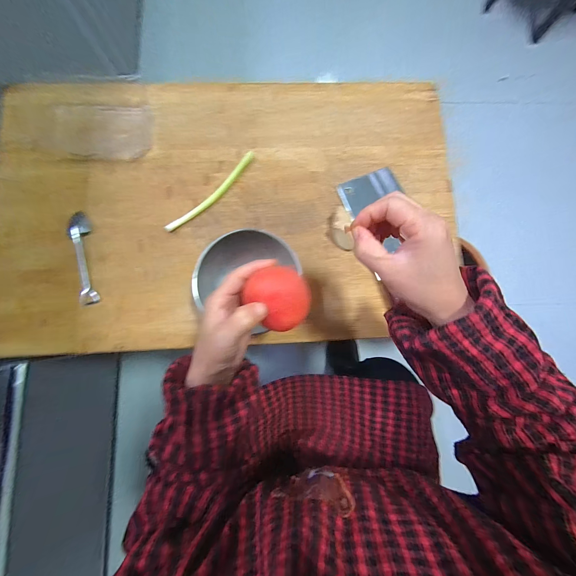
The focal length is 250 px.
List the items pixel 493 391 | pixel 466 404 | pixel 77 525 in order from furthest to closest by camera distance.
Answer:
1. pixel 77 525
2. pixel 466 404
3. pixel 493 391

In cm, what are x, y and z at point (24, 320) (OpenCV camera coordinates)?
(-39.1, 4.9, 37.2)

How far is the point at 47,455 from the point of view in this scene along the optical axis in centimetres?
52.1

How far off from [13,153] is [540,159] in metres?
1.541

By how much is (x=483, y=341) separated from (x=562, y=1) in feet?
6.099

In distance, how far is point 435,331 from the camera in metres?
0.206

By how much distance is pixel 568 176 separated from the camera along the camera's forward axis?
2.947 ft

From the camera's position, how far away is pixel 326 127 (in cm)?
43.8

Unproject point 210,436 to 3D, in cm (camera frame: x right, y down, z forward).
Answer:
(-7.7, 14.8, 24.9)

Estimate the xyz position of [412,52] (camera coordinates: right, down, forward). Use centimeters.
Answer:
(67.6, -127.6, 135.9)

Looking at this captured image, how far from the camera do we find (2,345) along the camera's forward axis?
373 millimetres

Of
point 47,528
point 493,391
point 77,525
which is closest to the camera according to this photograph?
point 493,391

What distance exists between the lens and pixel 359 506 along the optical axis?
8.66 inches

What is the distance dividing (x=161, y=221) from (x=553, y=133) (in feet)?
4.479

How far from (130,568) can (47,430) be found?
479 mm

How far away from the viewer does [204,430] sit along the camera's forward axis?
248 mm

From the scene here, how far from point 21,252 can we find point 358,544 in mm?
562

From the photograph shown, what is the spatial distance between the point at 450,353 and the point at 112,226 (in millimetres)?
481

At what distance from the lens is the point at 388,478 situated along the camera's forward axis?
281mm

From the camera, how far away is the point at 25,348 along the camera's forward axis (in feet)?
1.236

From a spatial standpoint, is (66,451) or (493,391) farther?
(66,451)

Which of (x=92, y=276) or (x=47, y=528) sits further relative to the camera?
(x=47, y=528)

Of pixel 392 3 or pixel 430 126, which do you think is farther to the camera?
pixel 392 3
